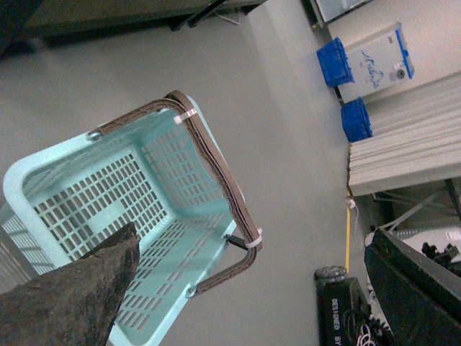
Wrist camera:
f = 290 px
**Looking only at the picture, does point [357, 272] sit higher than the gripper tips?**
no

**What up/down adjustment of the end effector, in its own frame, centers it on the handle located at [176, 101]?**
down: 0.036 metres

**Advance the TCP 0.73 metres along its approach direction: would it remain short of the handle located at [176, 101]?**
no

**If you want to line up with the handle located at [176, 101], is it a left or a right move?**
left

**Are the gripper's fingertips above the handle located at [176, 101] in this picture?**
no

